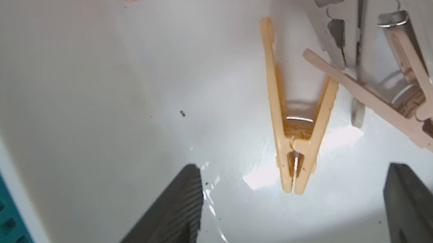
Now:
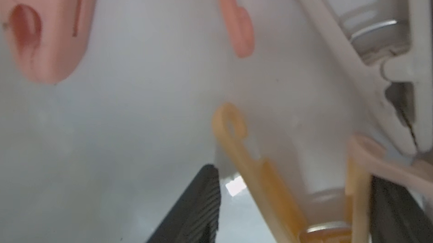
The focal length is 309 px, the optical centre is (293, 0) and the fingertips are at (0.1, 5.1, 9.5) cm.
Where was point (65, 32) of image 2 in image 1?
out of view
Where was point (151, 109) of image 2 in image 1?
[186, 28]
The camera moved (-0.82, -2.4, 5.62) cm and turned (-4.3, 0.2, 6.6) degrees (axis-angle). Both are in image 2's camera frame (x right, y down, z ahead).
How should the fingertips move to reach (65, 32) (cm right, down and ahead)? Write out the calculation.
Match in image 1: out of view, so can't triangulate
Estimated depth: about 8.4 cm
Right of the camera = (x - centre x) * depth / focal length = (65 - 293) * 8.4 / 309 = -6.2 cm
Down from the camera = (y - centre y) * depth / focal length = (32 - 0) * 8.4 / 309 = 0.9 cm
From the fingertips = (right, down, depth) - fingertips = (-6.2, 0.9, 8.4) - (0.1, 5.1, 9.5) = (-6.3, -4.2, -1.1) cm
If I closed now, would that point be between the fingertips? no
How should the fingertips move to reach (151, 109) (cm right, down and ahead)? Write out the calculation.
Match in image 1: (186, 28)
Lens distortion: small
Without the rotation = (186, 28) rotated by (4.3, -0.2, -6.6) degrees = (188, 17)
Parallax in y = 17 - 109 = -92 px
Pixels from centre = 17 - 0 = 17 px
Depth = (focal length * move down - pixels from centre * move ahead) / parallax = (309 * (-2.4) - 17 * 5.62) / (-92) = (-741.6 - 95.54) / (-92) = -837.14 / (-92) = 9.1 cm
Right of the camera: about -4.2 cm
Down from the camera: about 3.0 cm
From the fingertips = (right, down, depth) - fingertips = (-4.2, 3.0, 9.1) - (0.1, 5.1, 9.5) = (-4.3, -2.1, -0.4) cm
If I closed now, would that point be between the fingertips? no
